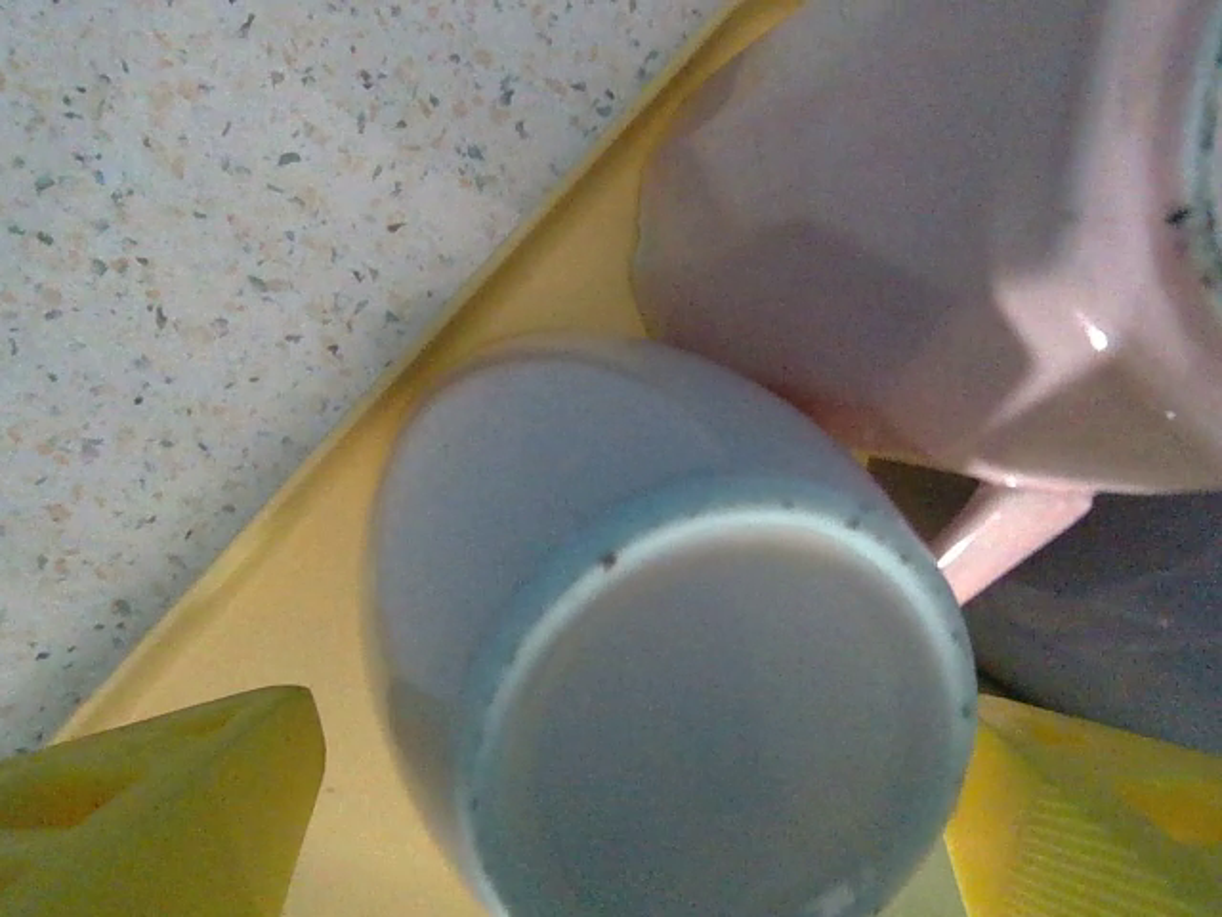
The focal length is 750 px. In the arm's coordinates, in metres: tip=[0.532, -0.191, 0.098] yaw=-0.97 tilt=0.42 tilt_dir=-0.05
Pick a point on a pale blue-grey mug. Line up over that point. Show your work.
Pale blue-grey mug: at (667, 667)
Where the gripper would land: (621, 730)
Offset right in the image ~ -0.002 m
Offset up in the image ~ 0.020 m
Image right, in the arm's axes = (cos(yaw), sin(yaw)) = (cos(-0.97), sin(-0.97)) = (0.565, -0.825)
Image up, in the arm's axes = (-sin(yaw), cos(yaw)) = (0.825, 0.565)
Move = offset right * image right + offset up * image up = -0.002 * (0.565, -0.825) + 0.020 * (0.825, 0.565) = (0.015, 0.013) m
Target = tip + move = (0.532, -0.191) + (0.015, 0.013) = (0.547, -0.178) m
Length of the move = sqrt(0.015**2 + 0.013**2) = 0.01985 m
Already lined up (within 0.02 m)? 0.01985 < 0.02, so yes
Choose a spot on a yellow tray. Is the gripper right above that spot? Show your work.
Yellow tray: at (287, 608)
Where the gripper would land: (621, 730)
Offset right in the image ~ -0.052 m
Offset up in the image ~ -0.007 m (measured in the arm's xy plane; from this camera angle, the point appears above the landing spot)
Image right, in the arm's axes = (cos(yaw), sin(yaw)) = (cos(-0.97), sin(-0.97)) = (0.565, -0.825)
Image up, in the arm's axes = (-sin(yaw), cos(yaw)) = (0.825, 0.565)
Move = offset right * image right + offset up * image up = -0.052 * (0.565, -0.825) + (-0.007) * (0.825, 0.565) = (-0.035, 0.039) m
Target = tip + move = (0.532, -0.191) + (-0.035, 0.039) = (0.497, -0.152) m
Length of the move = sqrt((-0.035)**2 + 0.039**2) = 0.052 m
Lined up (within 0.02 m)? 0.052 >= 0.02, so no
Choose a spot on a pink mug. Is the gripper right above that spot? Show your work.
Pink mug: at (917, 230)
Where the gripper would land: (621, 730)
Offset right in the image ~ 0.027 m
Offset up in the image ~ 0.059 m
Image right, in the arm's axes = (cos(yaw), sin(yaw)) = (cos(-0.97), sin(-0.97)) = (0.565, -0.825)
Image up, in the arm's axes = (-sin(yaw), cos(yaw)) = (0.825, 0.565)
Move = offset right * image right + offset up * image up = 0.027 * (0.565, -0.825) + 0.059 * (0.825, 0.565) = (0.064, 0.011) m
Target = tip + move = (0.532, -0.191) + (0.064, 0.011) = (0.596, -0.180) m
Length of the move = sqrt(0.064**2 + 0.011**2) = 0.065 m
Lined up (within 0.02 m)? 0.065 >= 0.02, so no
